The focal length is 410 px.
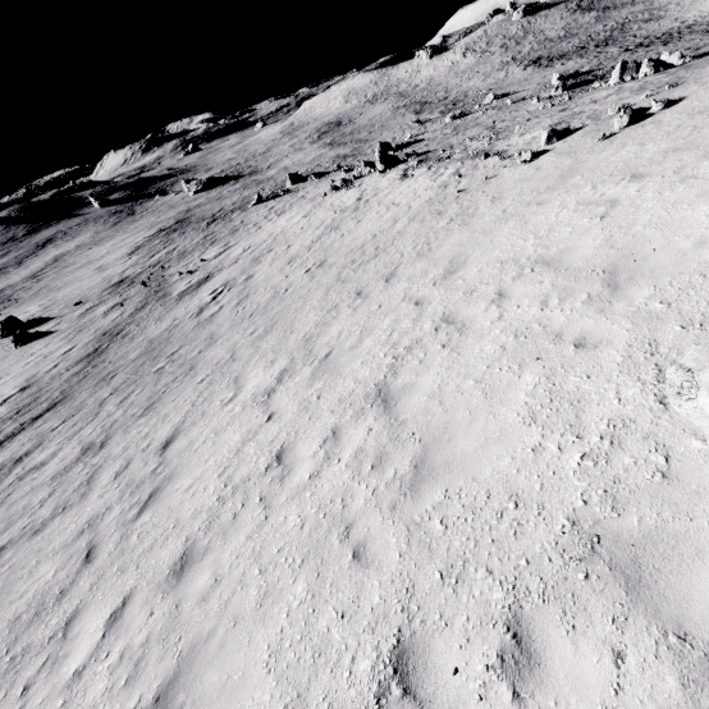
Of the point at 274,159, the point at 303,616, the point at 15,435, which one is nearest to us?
the point at 303,616

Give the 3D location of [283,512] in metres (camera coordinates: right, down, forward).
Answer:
(-1.09, 2.42, 6.40)

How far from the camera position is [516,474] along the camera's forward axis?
4.93m

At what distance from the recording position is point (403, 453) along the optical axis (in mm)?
6077

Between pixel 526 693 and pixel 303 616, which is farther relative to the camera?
pixel 303 616

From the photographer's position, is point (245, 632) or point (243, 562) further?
point (243, 562)

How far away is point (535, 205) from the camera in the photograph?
10229 millimetres

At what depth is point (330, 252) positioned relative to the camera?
648 inches

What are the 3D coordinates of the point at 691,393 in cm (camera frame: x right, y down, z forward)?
(354, 40, 431)

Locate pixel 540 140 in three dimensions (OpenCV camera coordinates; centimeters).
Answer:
(715, -826, 1542)

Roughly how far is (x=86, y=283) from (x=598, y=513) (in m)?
42.4

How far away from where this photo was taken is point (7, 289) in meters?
46.4

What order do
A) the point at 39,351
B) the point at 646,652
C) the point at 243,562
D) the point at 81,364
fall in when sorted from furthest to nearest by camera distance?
the point at 39,351, the point at 81,364, the point at 243,562, the point at 646,652

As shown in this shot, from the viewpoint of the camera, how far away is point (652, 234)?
679 centimetres

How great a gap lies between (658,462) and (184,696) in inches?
231

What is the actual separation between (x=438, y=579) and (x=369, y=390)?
3752 millimetres

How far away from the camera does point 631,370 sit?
5.06 m

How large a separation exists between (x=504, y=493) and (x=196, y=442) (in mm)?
7062

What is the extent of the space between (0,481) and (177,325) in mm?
7705

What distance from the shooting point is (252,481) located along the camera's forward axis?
7368 millimetres

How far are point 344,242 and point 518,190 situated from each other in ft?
23.4

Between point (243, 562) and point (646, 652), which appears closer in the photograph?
point (646, 652)

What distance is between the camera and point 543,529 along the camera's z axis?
14.1 feet
